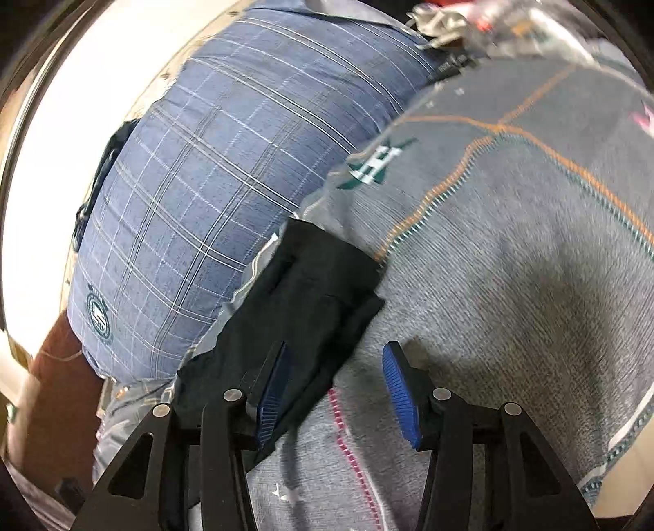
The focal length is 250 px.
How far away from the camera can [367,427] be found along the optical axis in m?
0.12

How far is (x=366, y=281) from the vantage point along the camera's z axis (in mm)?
168

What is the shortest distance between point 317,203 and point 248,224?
0.17 meters

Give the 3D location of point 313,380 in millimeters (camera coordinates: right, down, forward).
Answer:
(-13, 65, 158)

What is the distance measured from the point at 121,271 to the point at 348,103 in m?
0.61

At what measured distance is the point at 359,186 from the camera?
0.25 meters

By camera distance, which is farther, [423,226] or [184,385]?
[184,385]

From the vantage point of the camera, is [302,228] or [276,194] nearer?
[302,228]

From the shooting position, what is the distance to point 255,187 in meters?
0.41

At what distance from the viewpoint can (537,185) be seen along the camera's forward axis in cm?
10.2

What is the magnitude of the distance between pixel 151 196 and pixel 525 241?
586 millimetres

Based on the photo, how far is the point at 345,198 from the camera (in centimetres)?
25.5

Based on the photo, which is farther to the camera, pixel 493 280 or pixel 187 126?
pixel 187 126

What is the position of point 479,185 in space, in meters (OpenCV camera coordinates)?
(0.096, -0.063, 0.137)

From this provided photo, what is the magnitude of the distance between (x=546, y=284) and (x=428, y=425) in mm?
82

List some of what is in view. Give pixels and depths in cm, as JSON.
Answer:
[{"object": "pants", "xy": [303, 311], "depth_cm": 18.1}, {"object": "bedspread", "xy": [511, 266], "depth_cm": 10.3}, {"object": "big blue plaid pillow", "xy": [196, 184], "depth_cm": 40.3}]

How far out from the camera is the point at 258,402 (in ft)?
0.25

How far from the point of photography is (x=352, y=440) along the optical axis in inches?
4.87
